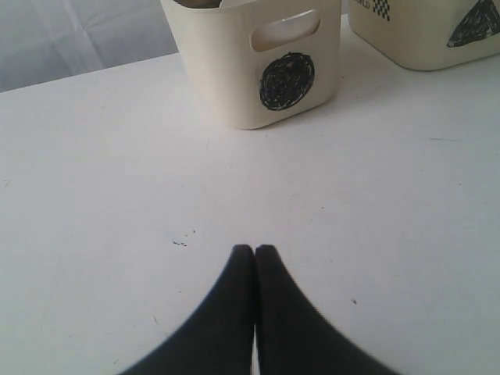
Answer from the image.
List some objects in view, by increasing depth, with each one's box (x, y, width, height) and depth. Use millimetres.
- beige plastic basket: [162, 0, 179, 129], 415 mm
- beige plastic basket: [349, 0, 151, 70], 463 mm

